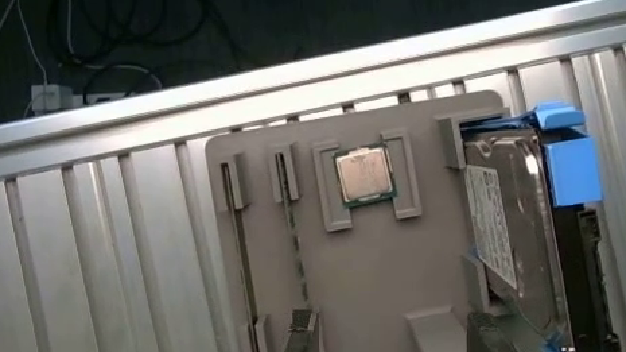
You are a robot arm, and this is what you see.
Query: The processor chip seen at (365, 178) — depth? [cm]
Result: 35.3cm
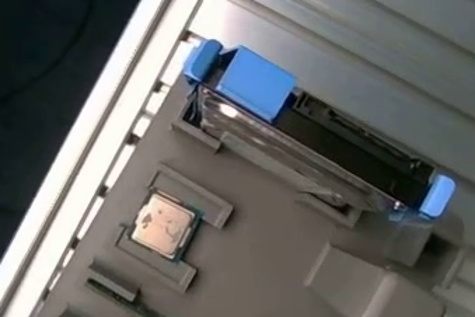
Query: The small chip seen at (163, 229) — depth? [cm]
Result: 35.5cm
